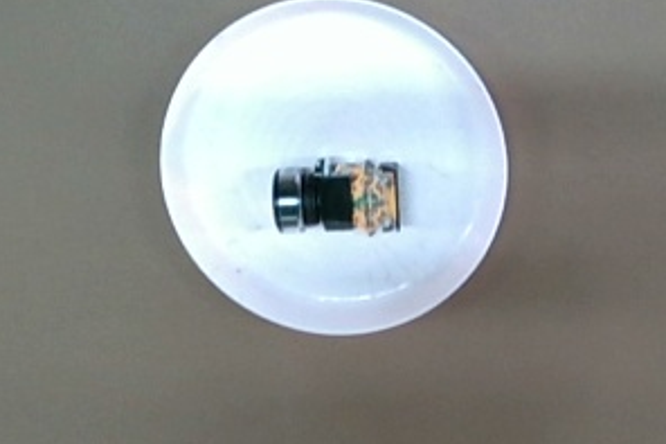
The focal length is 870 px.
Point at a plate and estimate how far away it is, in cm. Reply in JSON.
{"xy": [307, 80], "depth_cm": 46.5}
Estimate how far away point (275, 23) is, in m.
0.450
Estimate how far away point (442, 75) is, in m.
0.465
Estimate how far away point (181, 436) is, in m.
0.533
